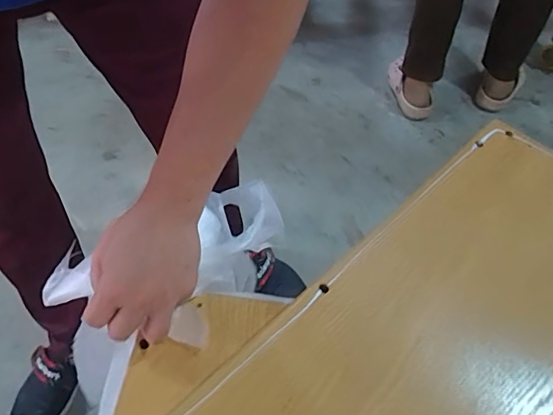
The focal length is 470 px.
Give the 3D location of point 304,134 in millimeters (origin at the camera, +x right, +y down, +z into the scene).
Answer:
(73, -202, 1270)

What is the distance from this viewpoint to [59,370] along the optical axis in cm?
83.5

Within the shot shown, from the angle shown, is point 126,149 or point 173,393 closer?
point 173,393

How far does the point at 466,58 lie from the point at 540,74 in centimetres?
20.8

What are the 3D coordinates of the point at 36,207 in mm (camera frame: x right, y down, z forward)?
(-340, -1, 653)

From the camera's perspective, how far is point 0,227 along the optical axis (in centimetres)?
61.1

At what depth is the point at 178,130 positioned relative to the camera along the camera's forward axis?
36.9 cm

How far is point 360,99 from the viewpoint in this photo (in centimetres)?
133.2

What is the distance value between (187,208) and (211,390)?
144mm

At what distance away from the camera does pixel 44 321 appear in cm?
79.5

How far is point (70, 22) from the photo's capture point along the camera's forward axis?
0.514 metres

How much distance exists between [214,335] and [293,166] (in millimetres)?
802

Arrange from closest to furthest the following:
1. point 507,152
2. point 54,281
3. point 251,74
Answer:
point 251,74 → point 54,281 → point 507,152

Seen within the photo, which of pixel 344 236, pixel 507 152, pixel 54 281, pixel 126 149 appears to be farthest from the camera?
pixel 126 149

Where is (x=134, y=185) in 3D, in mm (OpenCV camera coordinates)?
(-347, -55, 1129)

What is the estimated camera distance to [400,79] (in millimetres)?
1320

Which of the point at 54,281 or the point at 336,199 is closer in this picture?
the point at 54,281

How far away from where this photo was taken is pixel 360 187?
1.166 m

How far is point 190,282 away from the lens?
403 mm

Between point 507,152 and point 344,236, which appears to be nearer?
point 507,152

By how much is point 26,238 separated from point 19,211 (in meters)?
0.046

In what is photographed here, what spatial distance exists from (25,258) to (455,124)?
43.12 inches

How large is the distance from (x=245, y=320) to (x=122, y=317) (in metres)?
0.117
